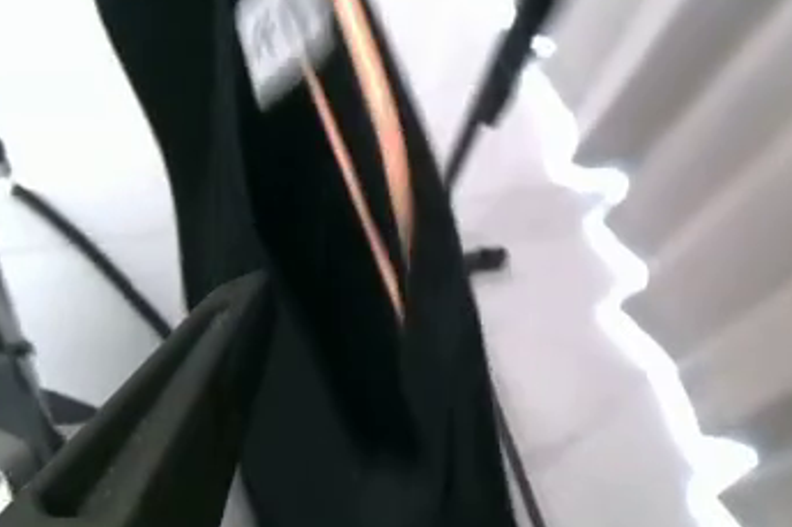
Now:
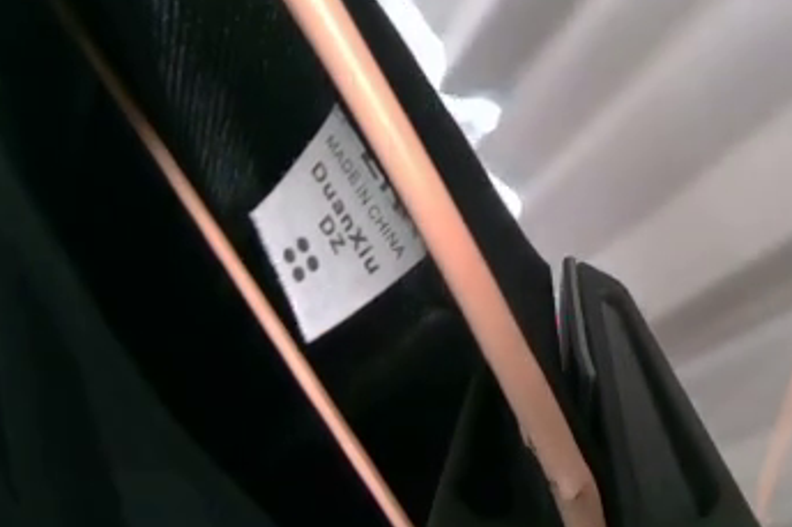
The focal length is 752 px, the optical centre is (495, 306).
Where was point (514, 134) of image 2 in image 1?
[644, 201]
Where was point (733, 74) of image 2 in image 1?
out of view
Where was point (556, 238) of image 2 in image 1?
[694, 305]
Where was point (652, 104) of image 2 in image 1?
out of view
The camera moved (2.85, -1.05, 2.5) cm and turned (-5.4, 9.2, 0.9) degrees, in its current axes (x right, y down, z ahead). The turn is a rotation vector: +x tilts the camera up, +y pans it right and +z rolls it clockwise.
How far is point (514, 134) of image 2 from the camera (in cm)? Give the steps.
In image 1: (644, 201)
Lens distortion: small
Without the rotation = (644, 201) rotated by (5.4, -9.2, -0.9) degrees = (521, 129)
Shift in x = 521 - 514 = 7 px, too small to triangulate
Depth by eye ~ 143.2 cm
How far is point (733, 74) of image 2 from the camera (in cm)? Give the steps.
In image 1: out of view, so can't triangulate
Depth by eye ~ 101.1 cm
